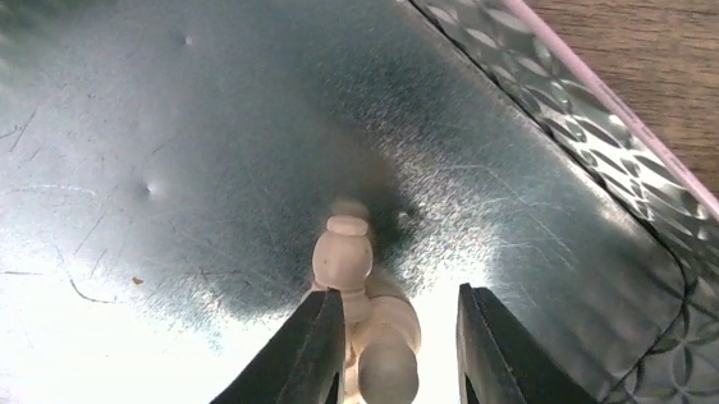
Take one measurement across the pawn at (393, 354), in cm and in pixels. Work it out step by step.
Physical size ≈ 1.1 cm
Opposite edges: (357, 354), (415, 354)
Size in pixels = 415 − 357 = 58 px
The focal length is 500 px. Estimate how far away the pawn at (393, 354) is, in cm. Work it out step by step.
Distance = focal length × physical size ÷ size in pixels = 500 × 1.1 ÷ 58 = 9.5 cm
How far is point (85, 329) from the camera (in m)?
0.114
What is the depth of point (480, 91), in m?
0.117
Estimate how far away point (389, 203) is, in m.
0.117
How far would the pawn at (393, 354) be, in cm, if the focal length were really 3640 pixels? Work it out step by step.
Distance = focal length × physical size ÷ size in pixels = 3640 × 1.1 ÷ 58 = 69.0 cm
